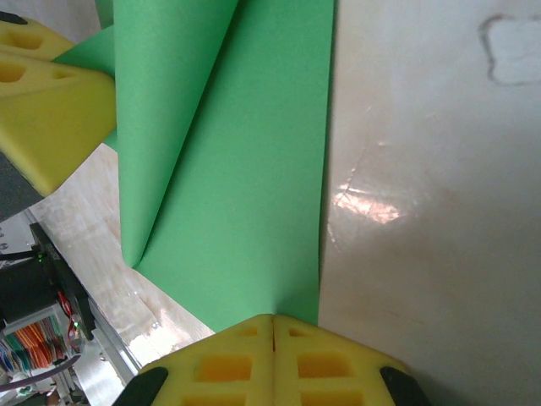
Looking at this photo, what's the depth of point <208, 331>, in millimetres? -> about 130mm
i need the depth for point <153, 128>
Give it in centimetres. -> about 7.7cm
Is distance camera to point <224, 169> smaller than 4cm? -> no
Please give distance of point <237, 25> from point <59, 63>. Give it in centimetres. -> about 6.5cm
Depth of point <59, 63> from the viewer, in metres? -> about 0.097m
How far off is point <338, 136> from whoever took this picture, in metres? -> about 0.060m
